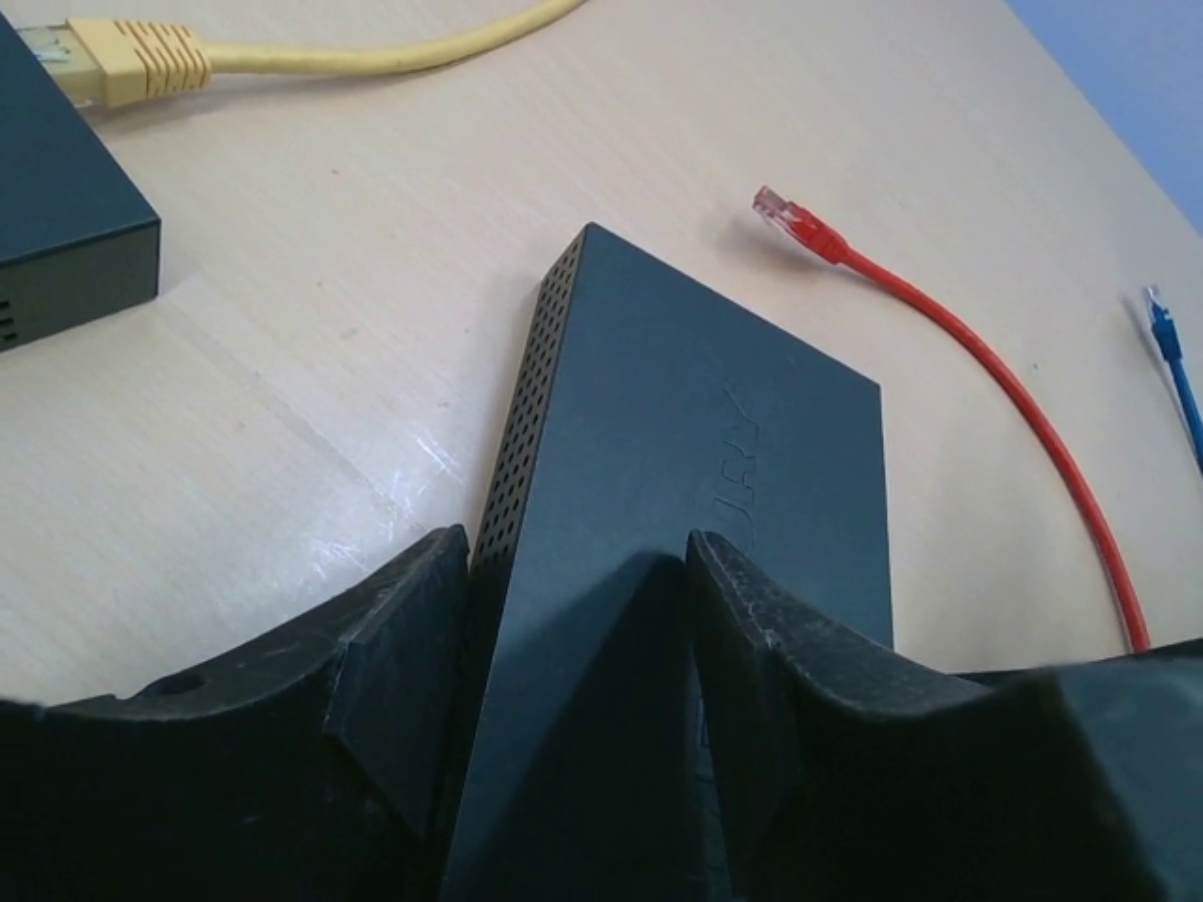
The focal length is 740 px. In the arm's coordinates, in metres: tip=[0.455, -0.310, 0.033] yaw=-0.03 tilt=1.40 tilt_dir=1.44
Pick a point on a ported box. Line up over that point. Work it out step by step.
Ported box: at (78, 224)
Spot straight below the gripper: (577, 541)
Gap right in the image ≈ -0.095 m
Gap up in the image ≈ 0.032 m
Image right, in the arm's axes = (cos(yaw), sin(yaw)) = (cos(-0.03), sin(-0.03)) = (1.000, -0.030)
Image up, in the arm's axes = (-sin(yaw), cos(yaw)) = (0.030, 1.000)
Move = gap right * image right + gap up * image up = -0.095 * (1.000, -0.030) + 0.032 * (0.030, 1.000) = (-0.094, 0.035) m
Target = tip + move = (0.455, -0.310) + (-0.094, 0.035) = (0.361, -0.275) m
Distance to move = sqrt((-0.094)^2 + 0.035^2) = 0.100 m
Lined up before moving (within 0.02 m)? 0.100 >= 0.02, so no
